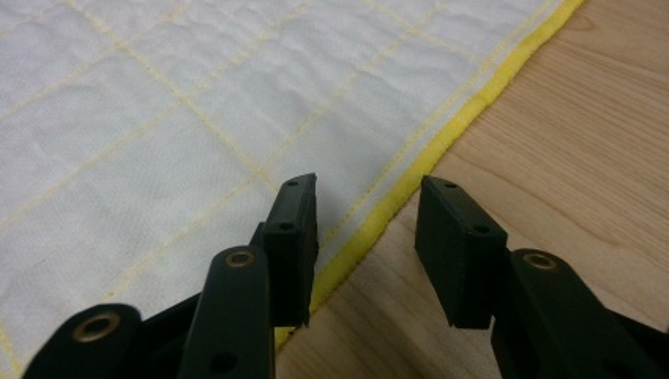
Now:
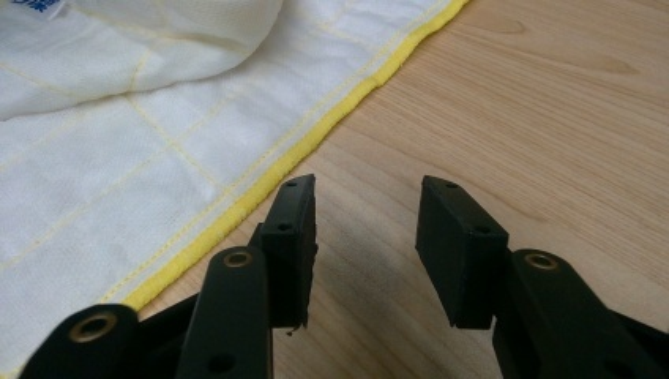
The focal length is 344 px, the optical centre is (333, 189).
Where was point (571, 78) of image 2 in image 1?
[647, 84]
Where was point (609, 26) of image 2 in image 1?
out of view
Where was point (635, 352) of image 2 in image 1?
on the gripper
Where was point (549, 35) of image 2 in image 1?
[621, 34]
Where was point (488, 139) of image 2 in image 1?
[553, 149]
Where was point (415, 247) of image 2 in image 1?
on the gripper
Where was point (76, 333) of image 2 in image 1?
on the gripper
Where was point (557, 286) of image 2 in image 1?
on the gripper
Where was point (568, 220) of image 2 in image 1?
[645, 245]
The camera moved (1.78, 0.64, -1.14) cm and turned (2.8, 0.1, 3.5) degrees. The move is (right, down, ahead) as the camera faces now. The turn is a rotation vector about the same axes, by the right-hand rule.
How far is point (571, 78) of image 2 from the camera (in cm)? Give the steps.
Same point in image 1: (647, 84)
Lens distortion: small
With the camera's turn undone = (647, 84) rotated by (-2.8, -0.1, -3.5) degrees = (635, 84)
Parallax in x = 635 - 571 = 64 px
Pixels from centre = 635 - 333 = 302 px
Depth = (focal length × move right - pixels from centre × move ahead) / parallax = (344 × 1.78 - 302 × (-1.14)) / 64 = (612.32 - (-344.28)) / 64 = 956.6 / 64 = 14.9 cm
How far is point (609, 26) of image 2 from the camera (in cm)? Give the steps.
Same point in image 1: out of view, so can't triangulate
Depth ≈ 16.8 cm
